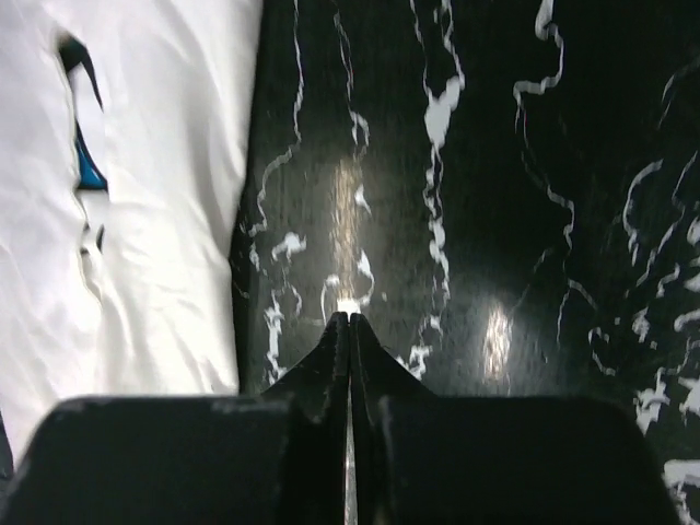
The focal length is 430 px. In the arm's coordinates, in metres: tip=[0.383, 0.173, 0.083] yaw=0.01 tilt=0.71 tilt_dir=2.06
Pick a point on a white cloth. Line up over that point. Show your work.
White cloth: at (144, 327)
Spot straight below the gripper: (402, 273)
Gap right in the picture ≈ -0.158 m
Gap up in the picture ≈ -0.045 m
Picture right, in the arm's axes = (cos(yaw), sin(yaw)) = (cos(0.01), sin(0.01)) = (1.000, 0.010)
Picture up, in the arm's axes = (-sin(yaw), cos(yaw)) = (-0.010, 1.000)
Move = gap right · picture right + gap up · picture up = -0.158 · (1.000, 0.010) + (-0.045) · (-0.010, 1.000) = (-0.158, -0.047) m
New position = tip + move = (0.383, 0.173) + (-0.158, -0.047) = (0.225, 0.126) m
Distance to move = √((-0.158)² + (-0.047)²) = 0.165 m
Already lined up (within 0.02 m)? 0.165 ≥ 0.02, so no
